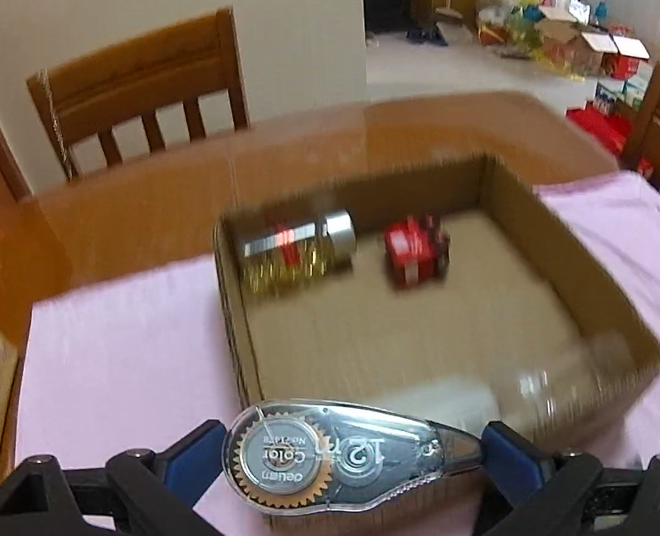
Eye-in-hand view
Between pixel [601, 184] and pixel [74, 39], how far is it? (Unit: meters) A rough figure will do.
That's roughly 1.98 meters.
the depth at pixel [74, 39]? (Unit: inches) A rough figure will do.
60 inches, roughly.
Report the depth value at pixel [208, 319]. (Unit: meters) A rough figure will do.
Pixel [208, 319] sits about 0.36 meters away.
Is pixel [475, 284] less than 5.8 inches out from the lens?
No.
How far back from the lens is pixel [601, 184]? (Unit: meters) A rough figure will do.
I'd estimate 0.45 meters.
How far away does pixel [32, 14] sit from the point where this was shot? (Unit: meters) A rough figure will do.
That's 1.37 meters.
